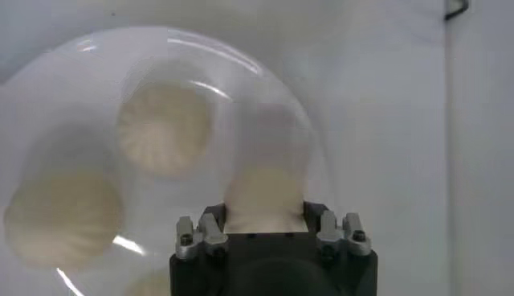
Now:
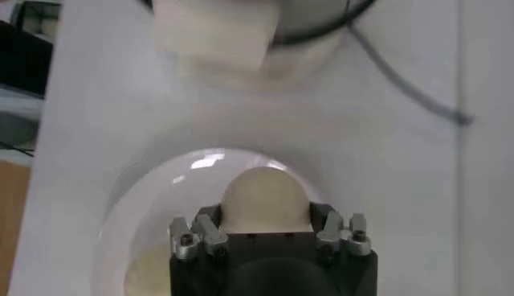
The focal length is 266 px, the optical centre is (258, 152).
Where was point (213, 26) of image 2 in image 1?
out of view
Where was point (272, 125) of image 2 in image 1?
[225, 12]
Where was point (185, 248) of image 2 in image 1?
on the gripper
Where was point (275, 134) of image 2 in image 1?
[230, 24]
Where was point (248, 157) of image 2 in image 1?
[194, 43]
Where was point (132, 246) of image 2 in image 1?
[26, 169]
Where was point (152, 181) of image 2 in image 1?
[51, 72]
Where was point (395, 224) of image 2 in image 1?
[378, 135]
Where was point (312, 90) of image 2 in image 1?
out of view
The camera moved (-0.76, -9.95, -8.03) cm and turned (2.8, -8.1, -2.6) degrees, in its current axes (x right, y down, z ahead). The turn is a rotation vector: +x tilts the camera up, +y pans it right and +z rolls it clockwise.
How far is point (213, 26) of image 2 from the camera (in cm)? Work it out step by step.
In image 1: out of view, so can't triangulate
Depth ≈ 17.7 cm
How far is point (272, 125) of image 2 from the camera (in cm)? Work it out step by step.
In image 1: (225, 12)
Lens distortion: small
Without the rotation = (225, 12) rotated by (-2.8, 8.1, 2.6) degrees = (269, 28)
Disparity in y = 28 − 125 = -97 px
Pixels from centre = 28 − 152 = -124 px
Depth = (focal length × move down − pixels from centre × move ahead) / disparity = (266 × (-9.95) − (-124) × (-8.03)) / (-97) = (-2646.7 − 995.72) / (-97) = -3642.42 / (-97) = 37.6 cm
